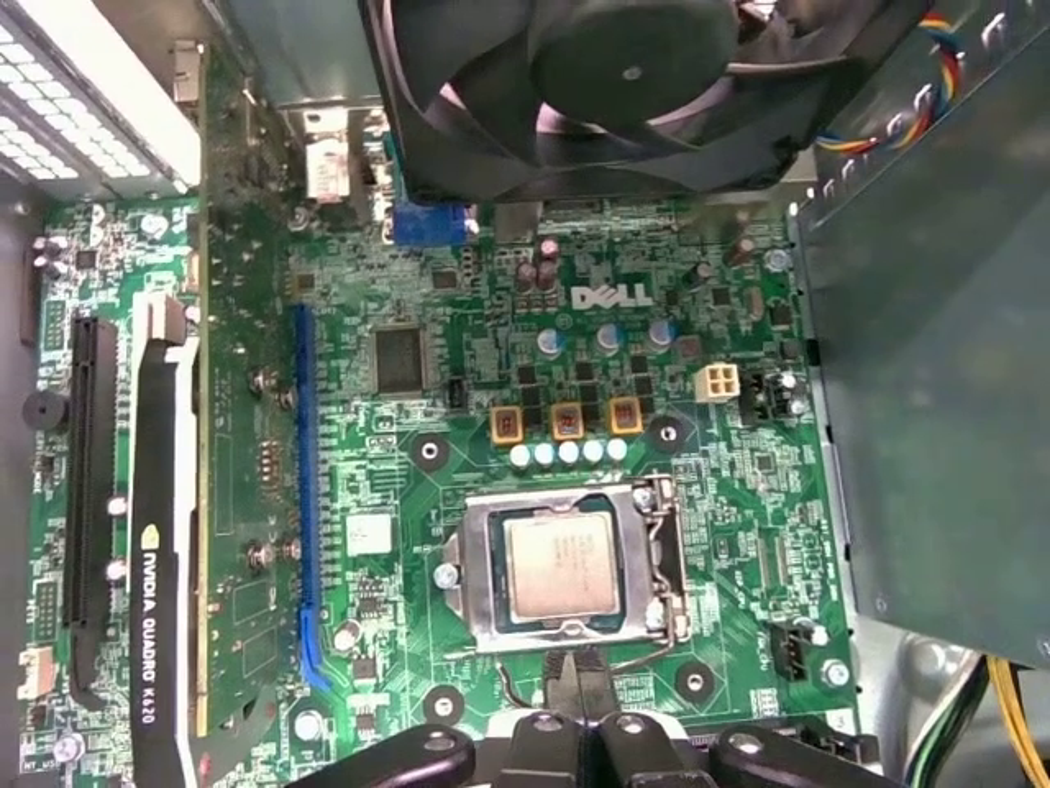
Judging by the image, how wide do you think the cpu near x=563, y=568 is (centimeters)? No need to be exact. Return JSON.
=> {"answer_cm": 3}
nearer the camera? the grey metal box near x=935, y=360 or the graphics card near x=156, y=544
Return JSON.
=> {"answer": "graphics card"}
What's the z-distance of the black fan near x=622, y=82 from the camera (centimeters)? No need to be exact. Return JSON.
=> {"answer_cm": 12}
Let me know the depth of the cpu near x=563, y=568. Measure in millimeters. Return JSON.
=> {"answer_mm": 192}
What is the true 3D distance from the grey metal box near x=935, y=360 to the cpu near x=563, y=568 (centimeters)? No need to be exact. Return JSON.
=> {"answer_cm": 12}
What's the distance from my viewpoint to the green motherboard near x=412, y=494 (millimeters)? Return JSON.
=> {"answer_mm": 199}
